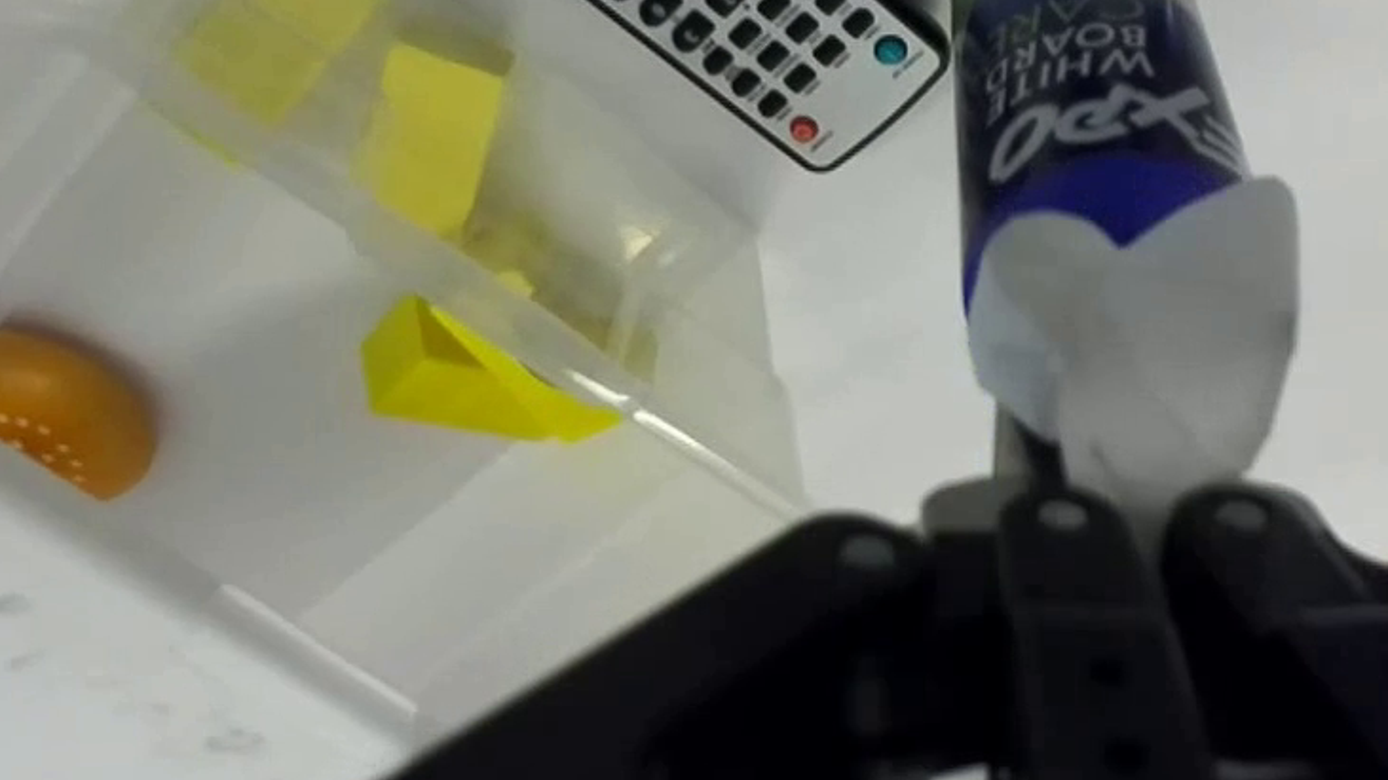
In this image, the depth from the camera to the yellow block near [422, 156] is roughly 0.348 m.
